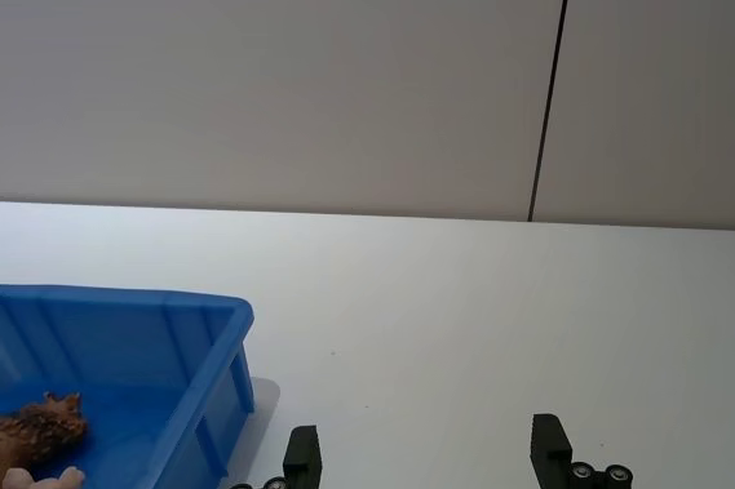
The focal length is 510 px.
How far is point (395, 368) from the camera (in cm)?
35.4
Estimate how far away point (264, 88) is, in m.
0.469
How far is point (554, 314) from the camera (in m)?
0.405
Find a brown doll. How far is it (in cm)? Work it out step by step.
Position in the image: (45, 425)
Opposite edges: (25, 406), (51, 458)
Span in pixels = √((51 − 25)² + (458 − 406)²) = 58 px
Real span ≈ 3.2 cm
Distance = focal length × real span ÷ span in pixels = 510 × 3.2 ÷ 58 = 28.1 cm
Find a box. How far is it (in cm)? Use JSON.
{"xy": [221, 318], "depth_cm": 28.9}
